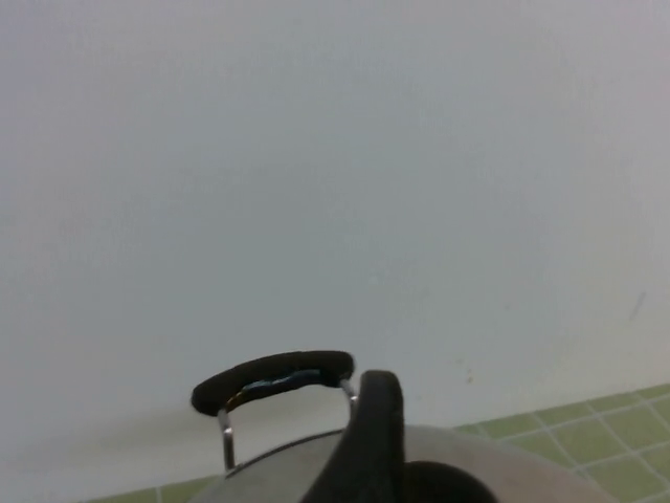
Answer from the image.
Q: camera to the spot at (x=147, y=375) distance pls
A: 42.2cm
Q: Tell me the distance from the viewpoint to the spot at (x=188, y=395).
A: 44.0cm
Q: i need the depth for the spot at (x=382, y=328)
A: 46.8cm
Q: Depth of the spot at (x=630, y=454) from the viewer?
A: 52.6cm
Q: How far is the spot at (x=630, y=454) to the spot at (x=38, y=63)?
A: 51.6cm
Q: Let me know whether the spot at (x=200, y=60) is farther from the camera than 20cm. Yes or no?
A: yes
